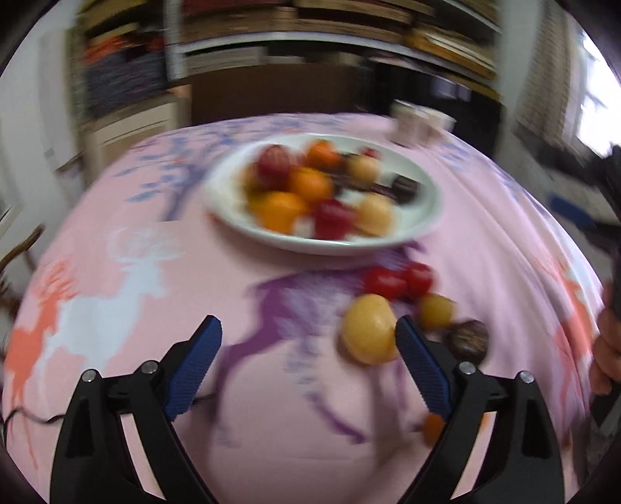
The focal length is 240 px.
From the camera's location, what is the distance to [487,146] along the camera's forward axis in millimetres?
1098

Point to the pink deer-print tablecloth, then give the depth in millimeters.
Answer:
(272, 388), 127 millimeters

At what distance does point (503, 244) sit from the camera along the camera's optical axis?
0.22 metres

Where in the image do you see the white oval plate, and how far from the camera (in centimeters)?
(431,194), 23.4 centimeters

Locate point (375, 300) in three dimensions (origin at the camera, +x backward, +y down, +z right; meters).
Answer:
(-0.135, 0.027, 0.040)

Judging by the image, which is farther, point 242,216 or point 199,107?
point 199,107

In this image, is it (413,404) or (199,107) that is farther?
(199,107)

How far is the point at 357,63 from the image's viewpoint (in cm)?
92.7

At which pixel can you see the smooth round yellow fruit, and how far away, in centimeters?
(369,330), 12.4 centimeters

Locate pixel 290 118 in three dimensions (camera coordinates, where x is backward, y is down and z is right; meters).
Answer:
(-0.493, -0.322, -0.039)

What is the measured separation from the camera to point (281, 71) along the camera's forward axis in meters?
0.85

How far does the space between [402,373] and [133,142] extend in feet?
4.35

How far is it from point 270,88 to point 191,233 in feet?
3.30

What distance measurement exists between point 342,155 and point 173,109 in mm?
1015

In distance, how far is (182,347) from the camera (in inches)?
3.18

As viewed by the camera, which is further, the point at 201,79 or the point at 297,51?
the point at 297,51

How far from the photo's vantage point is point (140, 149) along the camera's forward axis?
1.341ft

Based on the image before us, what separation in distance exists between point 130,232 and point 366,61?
135.7cm

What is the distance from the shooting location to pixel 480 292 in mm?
176

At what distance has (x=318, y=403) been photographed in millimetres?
121
